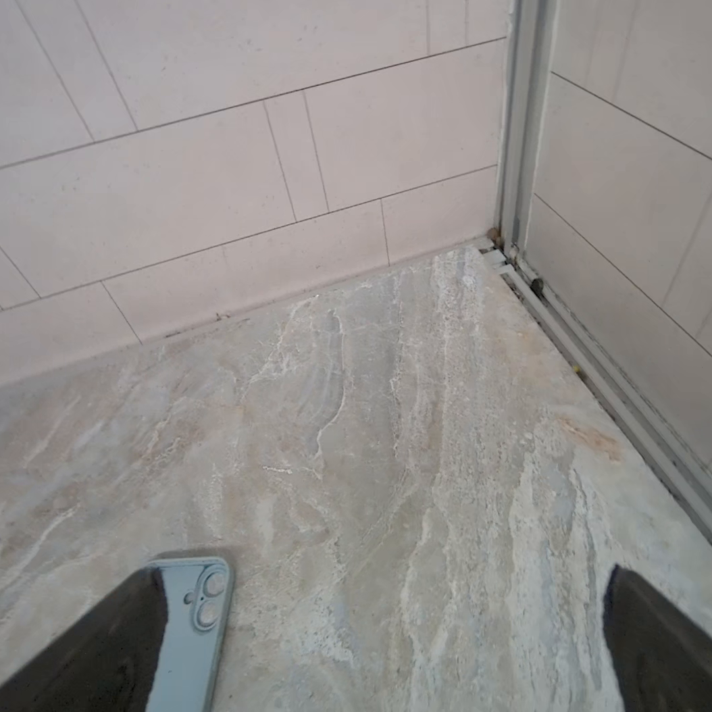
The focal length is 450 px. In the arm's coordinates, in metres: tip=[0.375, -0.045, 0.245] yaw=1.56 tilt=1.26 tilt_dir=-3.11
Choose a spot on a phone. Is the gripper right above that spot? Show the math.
Phone: pixel (135, 659)
Spot straight below the gripper: below the image
Error right in the image ≈ -0.040 m
Error up in the image ≈ -0.011 m (as if seen from straight overhead; perspective puts the point's pixel above the landing spot)
Image right, in the arm's axes = (cos(yaw), sin(yaw)) = (cos(1.56), sin(1.56)) = (0.011, 1.000)
Image up, in the arm's axes = (-sin(yaw), cos(yaw)) = (-1.000, 0.011)
Move = error right × image right + error up × image up = -0.040 × (0.011, 1.000) + (-0.011) × (-1.000, 0.011) = (0.011, -0.040) m
Goal = tip + move = (0.375, -0.045) + (0.011, -0.040) = (0.386, -0.085) m
Distance to move = √(0.011² + (-0.040)²) = 0.041 m
Lined up (within 0.02 m)? 0.041 ≥ 0.02, so no
